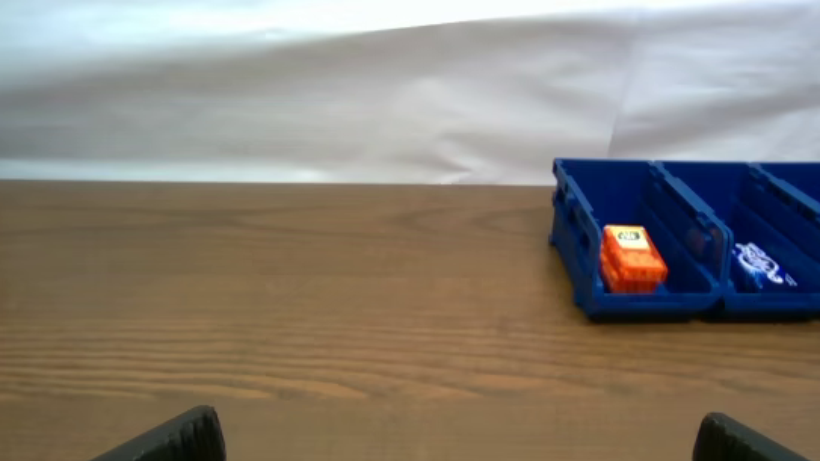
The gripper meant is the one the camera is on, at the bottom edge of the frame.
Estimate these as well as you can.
* **the blue packet distance (gripper tips):** 38.6 cm
* **the orange box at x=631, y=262 horizontal side vs hand:** Right
* **the orange box offset from the jaw tips along pointing direction:** 28.4 cm
